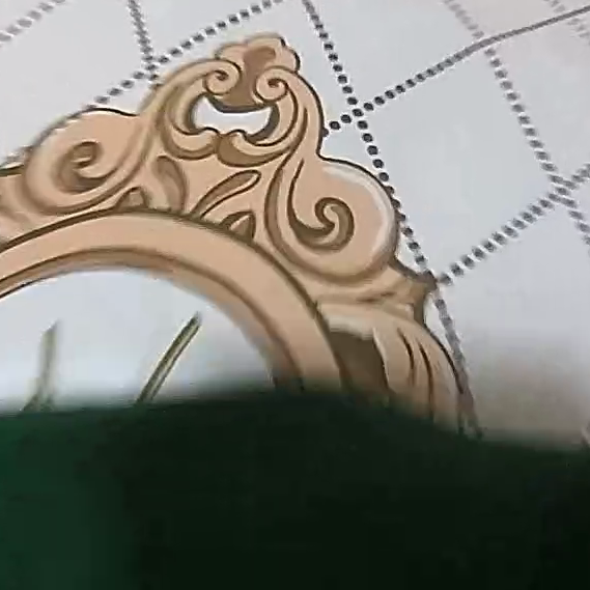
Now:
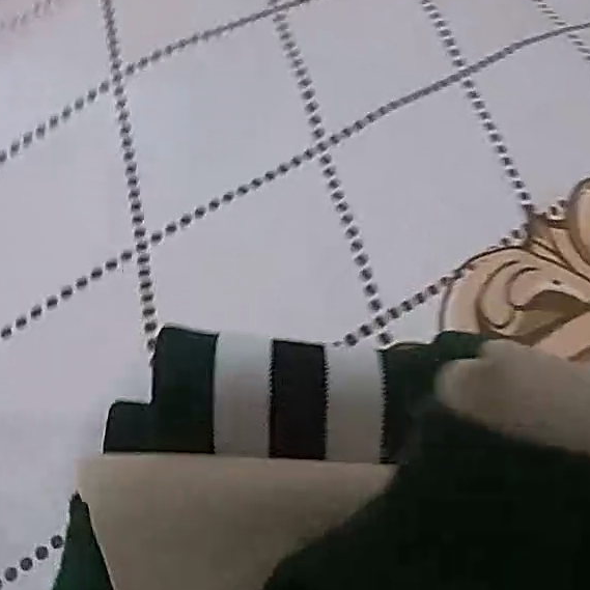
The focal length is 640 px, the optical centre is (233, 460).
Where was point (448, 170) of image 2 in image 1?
out of view
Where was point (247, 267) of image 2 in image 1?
out of view
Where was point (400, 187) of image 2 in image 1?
out of view
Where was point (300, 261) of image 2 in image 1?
out of view
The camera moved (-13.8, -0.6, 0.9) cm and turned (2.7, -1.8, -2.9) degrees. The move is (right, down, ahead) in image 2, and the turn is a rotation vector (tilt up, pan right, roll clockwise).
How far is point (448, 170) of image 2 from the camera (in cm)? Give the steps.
Match in image 1: out of view, so can't triangulate
Estimated depth ≈ 15.1 cm
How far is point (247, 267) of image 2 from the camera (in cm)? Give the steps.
Match in image 1: out of view, so can't triangulate
Estimated depth ≈ 14.7 cm
